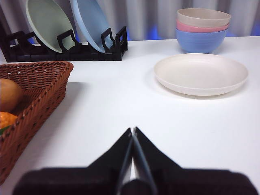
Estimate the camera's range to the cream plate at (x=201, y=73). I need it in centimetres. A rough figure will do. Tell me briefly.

44 centimetres from the camera.

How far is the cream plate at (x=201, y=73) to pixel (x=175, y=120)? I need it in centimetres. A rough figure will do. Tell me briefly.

Roughly 18 centimetres in a straight line.

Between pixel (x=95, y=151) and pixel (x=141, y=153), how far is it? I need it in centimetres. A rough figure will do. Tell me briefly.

That's roughly 19 centimetres.

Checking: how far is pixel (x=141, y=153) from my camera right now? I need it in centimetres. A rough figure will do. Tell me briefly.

Looks like 9 centimetres.

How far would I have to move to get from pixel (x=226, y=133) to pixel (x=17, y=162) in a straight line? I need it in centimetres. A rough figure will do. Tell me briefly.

roughly 30 centimetres

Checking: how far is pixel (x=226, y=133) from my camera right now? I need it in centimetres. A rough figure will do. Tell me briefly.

I'd say 27 centimetres.

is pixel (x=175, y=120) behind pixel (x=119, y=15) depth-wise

no

